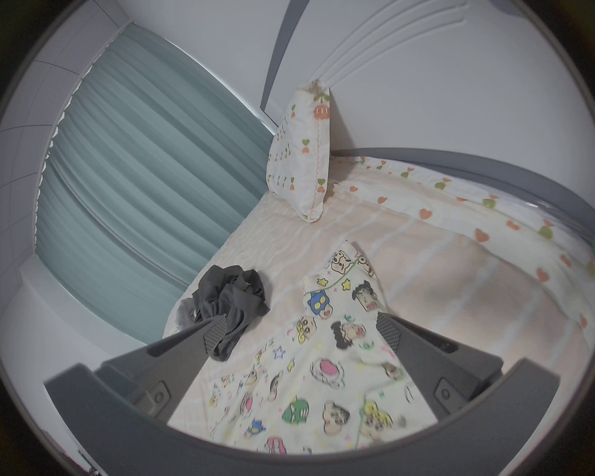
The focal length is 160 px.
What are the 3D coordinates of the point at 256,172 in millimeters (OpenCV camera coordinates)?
(-361, -586, 1355)

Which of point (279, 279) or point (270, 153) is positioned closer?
point (279, 279)

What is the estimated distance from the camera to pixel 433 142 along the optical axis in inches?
9.29

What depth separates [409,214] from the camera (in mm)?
252

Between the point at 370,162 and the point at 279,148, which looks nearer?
the point at 370,162

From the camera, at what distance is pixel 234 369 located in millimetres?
301

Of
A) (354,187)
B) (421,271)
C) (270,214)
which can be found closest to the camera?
(421,271)

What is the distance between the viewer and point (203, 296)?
1.327ft

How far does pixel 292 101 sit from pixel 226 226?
121.7 cm

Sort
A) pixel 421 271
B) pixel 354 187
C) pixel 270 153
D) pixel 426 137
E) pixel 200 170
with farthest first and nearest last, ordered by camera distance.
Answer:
pixel 200 170 → pixel 270 153 → pixel 354 187 → pixel 426 137 → pixel 421 271

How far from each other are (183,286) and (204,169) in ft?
3.937

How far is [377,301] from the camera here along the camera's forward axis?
21.1 cm

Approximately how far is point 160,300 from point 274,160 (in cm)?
190.0

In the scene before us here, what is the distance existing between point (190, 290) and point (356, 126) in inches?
58.20

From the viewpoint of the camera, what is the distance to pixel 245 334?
36.8cm

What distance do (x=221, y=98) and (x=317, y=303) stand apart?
1.618m

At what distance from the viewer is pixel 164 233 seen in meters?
1.220

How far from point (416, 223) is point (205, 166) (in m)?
1.451

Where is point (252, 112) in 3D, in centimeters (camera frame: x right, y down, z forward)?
(-37.3, -105.3, 111.2)

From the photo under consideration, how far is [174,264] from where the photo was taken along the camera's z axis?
1.352m

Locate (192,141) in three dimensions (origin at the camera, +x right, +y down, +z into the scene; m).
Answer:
(-0.849, -0.788, 1.042)

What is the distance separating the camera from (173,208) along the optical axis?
46.27 inches
